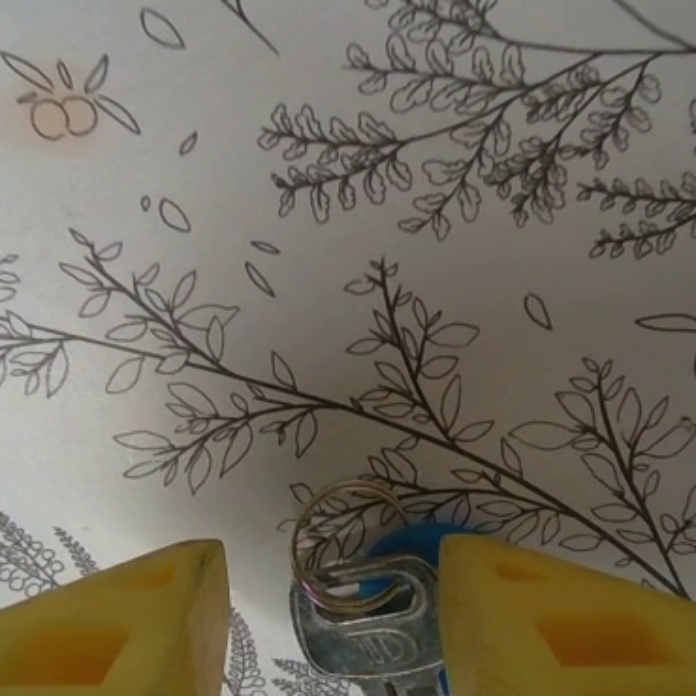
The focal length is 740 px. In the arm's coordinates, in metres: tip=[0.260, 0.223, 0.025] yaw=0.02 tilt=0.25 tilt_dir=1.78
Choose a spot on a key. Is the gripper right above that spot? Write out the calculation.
Key: at (367, 636)
Spot straight below the gripper: (335, 517)
Error right in the image ≈ 0.005 m
Error up in the image ≈ -0.019 m
Image right, in the arm's axes = (cos(yaw), sin(yaw)) = (cos(0.02), sin(0.02)) = (1.000, 0.020)
Image up, in the arm's axes = (-sin(yaw), cos(yaw)) = (-0.020, 1.000)
Move = error right · image right + error up · image up = 0.005 · (1.000, 0.020) + (-0.019) · (-0.020, 1.000) = (0.005, -0.019) m
Goal = tip + move = (0.260, 0.223) + (0.005, -0.019) = (0.265, 0.204) m
Distance to move = √(0.005² + (-0.019)²) = 0.01965 m
Lined up (within 0.02 m)? 0.01965 < 0.02, so yes
